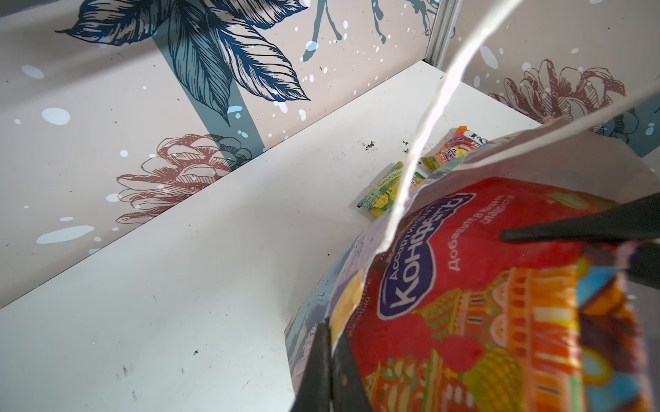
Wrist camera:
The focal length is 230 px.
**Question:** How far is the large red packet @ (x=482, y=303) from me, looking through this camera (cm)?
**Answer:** 9.8 cm.

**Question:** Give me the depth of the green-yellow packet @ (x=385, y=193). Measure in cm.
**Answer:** 41.3 cm.

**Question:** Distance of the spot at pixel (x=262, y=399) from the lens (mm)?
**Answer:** 300 mm.

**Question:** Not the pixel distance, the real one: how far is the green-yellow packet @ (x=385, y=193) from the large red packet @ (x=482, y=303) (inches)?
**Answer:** 12.7 in.

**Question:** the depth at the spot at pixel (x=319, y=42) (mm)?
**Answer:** 471 mm.

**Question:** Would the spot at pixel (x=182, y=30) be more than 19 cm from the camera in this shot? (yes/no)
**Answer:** Yes.

